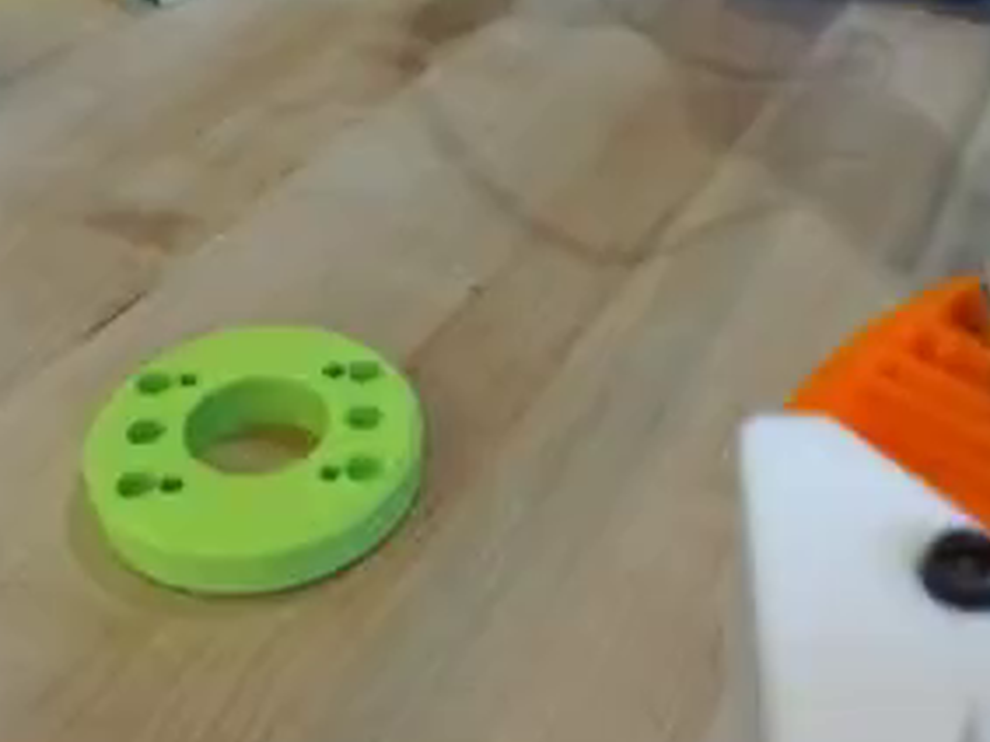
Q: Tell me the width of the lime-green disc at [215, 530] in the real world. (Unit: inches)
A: 3 in
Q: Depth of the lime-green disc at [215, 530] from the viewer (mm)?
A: That's 324 mm.
